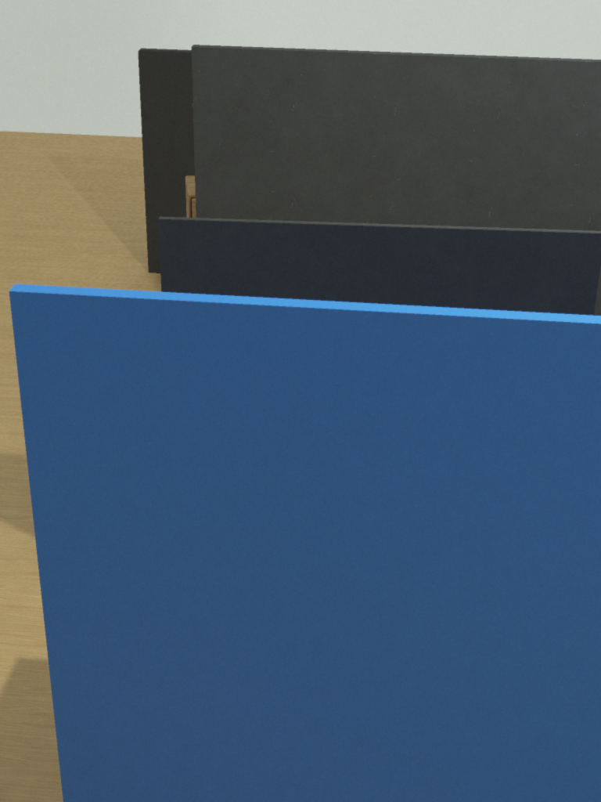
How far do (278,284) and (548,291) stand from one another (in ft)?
1.209

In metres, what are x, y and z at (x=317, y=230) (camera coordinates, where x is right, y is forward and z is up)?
(0.023, 1.609, 0.228)

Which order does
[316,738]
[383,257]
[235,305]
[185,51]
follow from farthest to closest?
[185,51]
[383,257]
[316,738]
[235,305]

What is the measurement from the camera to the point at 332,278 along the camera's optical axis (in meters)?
1.639

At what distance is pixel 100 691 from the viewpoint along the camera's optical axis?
1491 mm

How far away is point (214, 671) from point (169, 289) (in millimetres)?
529

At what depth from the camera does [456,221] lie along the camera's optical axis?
88.30 inches

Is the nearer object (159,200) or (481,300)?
(481,300)

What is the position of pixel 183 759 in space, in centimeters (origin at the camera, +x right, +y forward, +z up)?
(-14.9, 152.9, -45.6)

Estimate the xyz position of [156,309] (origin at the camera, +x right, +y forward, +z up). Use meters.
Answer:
(-0.149, 1.240, 0.094)

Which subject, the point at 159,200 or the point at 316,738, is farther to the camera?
the point at 159,200

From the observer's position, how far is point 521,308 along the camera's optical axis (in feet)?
5.398

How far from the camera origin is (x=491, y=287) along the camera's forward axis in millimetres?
1633

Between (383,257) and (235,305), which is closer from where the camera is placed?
(235,305)

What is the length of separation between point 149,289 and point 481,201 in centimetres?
247.1

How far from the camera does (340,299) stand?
5.424 feet

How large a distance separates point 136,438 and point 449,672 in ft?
1.522

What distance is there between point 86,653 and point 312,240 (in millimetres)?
611

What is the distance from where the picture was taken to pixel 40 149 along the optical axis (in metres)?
6.128

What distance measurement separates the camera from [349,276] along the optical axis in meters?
1.637

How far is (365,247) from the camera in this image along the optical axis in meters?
1.616

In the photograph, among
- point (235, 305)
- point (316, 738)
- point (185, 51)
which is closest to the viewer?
point (235, 305)

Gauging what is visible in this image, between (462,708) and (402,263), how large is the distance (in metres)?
0.586
